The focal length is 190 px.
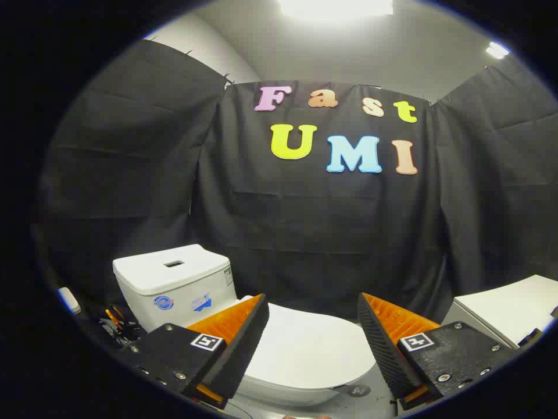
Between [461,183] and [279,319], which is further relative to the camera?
[461,183]

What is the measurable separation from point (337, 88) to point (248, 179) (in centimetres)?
108.3

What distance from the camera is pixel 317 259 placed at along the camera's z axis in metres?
1.099

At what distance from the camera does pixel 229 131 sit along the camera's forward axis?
1226mm

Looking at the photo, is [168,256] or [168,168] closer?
[168,256]

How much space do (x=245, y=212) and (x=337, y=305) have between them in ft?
2.999

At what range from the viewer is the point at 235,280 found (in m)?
1.176

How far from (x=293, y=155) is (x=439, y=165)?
1010mm

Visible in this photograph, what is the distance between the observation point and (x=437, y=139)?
926 millimetres

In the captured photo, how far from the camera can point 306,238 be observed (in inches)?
44.08

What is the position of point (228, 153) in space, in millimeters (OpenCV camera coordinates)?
(-356, -423, 1211)

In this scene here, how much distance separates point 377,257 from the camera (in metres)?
1.037

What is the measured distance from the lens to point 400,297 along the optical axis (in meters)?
0.995

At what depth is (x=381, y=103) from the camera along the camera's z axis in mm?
1103

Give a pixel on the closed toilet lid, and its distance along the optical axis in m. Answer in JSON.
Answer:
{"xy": [307, 355], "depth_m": 0.321}

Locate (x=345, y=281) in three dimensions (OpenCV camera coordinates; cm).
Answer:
(39.9, 52.3, 105.9)

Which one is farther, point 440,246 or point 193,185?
point 193,185

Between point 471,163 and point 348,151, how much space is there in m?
0.831
